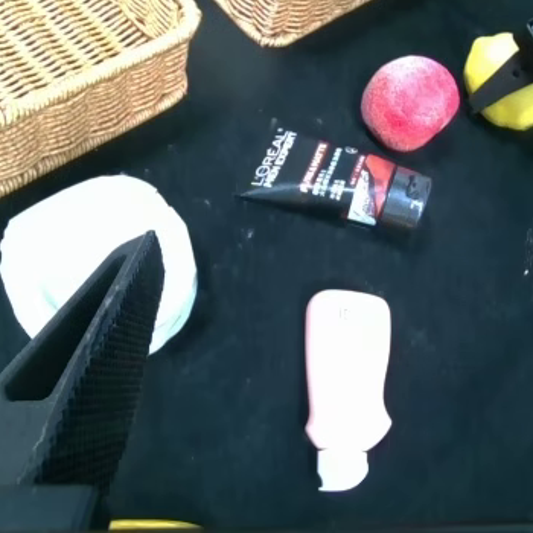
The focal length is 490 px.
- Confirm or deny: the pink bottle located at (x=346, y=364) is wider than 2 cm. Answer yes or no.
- yes
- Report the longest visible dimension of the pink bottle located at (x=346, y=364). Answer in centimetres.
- My estimate is 11.3 cm.
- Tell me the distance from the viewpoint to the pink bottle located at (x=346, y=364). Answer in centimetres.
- That's 29.1 cm.
